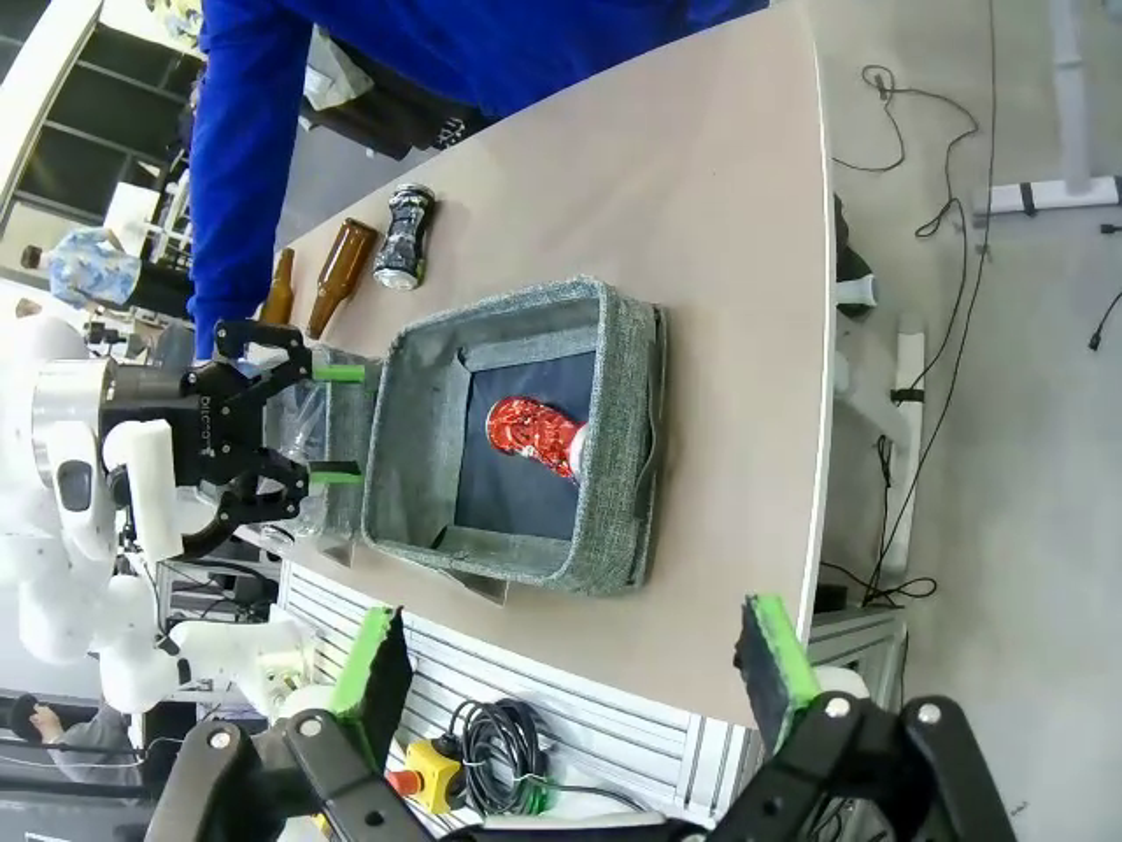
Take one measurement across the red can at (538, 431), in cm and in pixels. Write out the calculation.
True span ≈ 4.3 cm
Endpoints: (528, 457), (549, 408)
Span in pixels = sqrt((549 - 528)^2 + (457 - 408)^2) = 53 px
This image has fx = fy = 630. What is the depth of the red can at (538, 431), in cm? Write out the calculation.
Distance from the camera = focal length * true span / span in pixels = 630 * 4.3 / 53 = 51.1 cm
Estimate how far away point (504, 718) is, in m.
0.70
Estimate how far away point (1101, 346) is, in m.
0.85
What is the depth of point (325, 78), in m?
1.17
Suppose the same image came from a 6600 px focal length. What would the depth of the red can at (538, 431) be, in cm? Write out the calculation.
Distance from the camera = focal length * true span / span in pixels = 6600 * 4.3 / 53 = 535.5 cm
